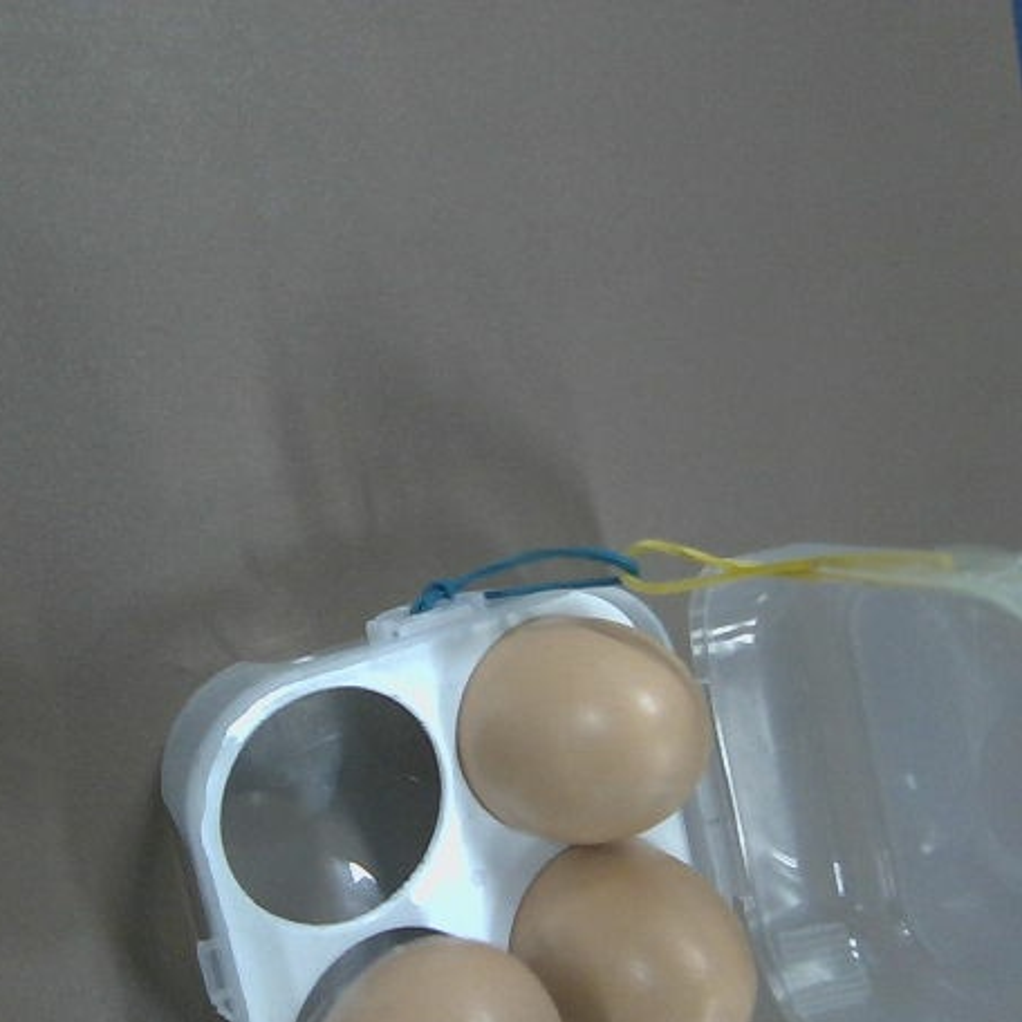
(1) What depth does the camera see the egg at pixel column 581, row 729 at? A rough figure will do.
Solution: Approximately 18 cm.
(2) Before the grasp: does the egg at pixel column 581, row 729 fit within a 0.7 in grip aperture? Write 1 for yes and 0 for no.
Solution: 0
